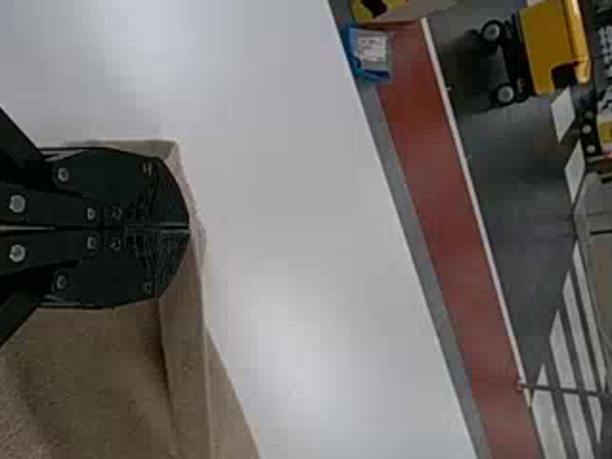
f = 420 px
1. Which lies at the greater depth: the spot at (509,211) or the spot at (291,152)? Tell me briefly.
the spot at (509,211)
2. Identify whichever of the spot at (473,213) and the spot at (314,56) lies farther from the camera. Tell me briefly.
My answer is the spot at (473,213).
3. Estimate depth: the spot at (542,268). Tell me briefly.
It's about 4.177 m away.
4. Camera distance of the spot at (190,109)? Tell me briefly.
Roughly 0.345 m.
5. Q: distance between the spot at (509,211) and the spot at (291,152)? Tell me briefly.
The distance is about 3.652 m.
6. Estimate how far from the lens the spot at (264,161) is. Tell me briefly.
Estimated at 0.399 m.
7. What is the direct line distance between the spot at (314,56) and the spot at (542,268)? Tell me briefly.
I'd say 4.489 m.
